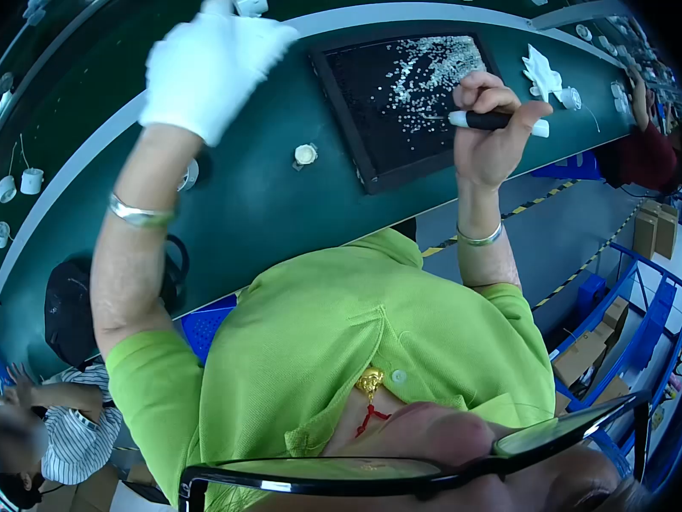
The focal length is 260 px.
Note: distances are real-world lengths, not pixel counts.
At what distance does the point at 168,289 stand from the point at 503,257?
1.517ft

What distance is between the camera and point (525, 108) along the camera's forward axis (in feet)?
0.47

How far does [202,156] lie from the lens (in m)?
0.29

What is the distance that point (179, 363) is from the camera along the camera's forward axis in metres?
0.18

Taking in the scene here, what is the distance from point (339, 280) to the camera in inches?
9.59

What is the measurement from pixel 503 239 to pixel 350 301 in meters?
0.22

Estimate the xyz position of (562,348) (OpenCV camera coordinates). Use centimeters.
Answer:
(167.9, 64.5, 133.8)

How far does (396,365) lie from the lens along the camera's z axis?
19.4cm

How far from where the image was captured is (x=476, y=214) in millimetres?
251

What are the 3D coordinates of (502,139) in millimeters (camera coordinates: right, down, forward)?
(139, -101, 176)

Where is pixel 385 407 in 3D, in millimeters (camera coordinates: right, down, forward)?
(36, 114, 173)

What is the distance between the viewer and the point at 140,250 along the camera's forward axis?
0.16 meters

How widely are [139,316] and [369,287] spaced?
0.21 meters

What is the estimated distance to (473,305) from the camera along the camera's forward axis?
0.22 m

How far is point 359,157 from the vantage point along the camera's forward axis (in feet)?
1.01

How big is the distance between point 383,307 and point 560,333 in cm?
325.9
